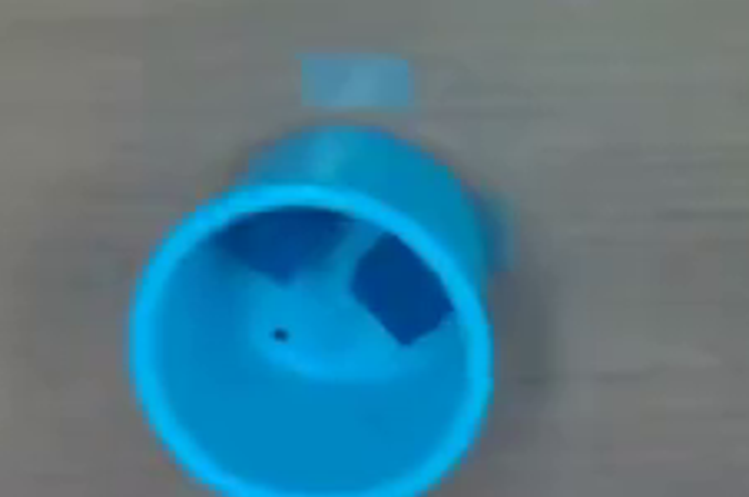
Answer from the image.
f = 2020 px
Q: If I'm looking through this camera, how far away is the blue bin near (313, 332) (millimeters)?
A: 620 millimeters
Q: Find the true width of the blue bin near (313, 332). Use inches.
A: 4.4 inches
